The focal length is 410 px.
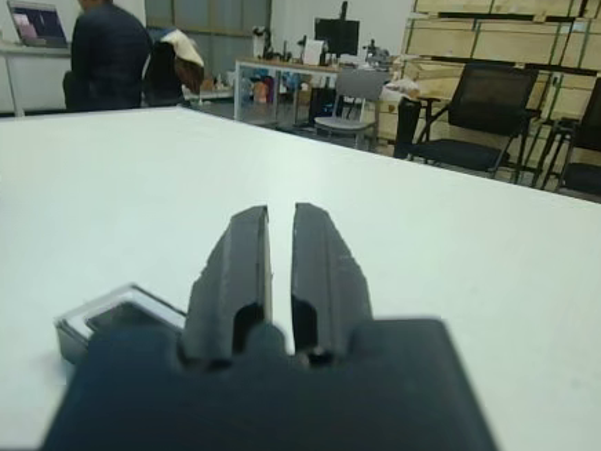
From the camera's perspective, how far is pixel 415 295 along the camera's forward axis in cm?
32.5

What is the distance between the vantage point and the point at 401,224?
466 mm

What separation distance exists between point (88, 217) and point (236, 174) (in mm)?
220

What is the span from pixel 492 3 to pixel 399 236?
3.134 m

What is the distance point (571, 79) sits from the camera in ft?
8.393

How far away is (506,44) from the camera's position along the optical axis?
283.9 centimetres

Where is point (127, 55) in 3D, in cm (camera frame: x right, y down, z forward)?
(-93.8, -92.0, 218.3)

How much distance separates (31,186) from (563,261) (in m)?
0.562

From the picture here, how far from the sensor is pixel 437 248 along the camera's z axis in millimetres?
415

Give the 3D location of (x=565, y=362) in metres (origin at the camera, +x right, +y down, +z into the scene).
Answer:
(0.174, 0.090, 0.276)

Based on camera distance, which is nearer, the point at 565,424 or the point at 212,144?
the point at 565,424

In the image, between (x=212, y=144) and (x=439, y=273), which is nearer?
(x=439, y=273)

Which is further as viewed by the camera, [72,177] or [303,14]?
[303,14]

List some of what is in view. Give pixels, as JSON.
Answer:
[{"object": "box", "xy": [113, 316]}, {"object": "person", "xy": [108, 51]}]

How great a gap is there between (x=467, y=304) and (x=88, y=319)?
268 mm

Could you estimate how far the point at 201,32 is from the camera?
15.414 feet

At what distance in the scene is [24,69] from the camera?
3.103 metres

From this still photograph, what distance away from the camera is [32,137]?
592 mm
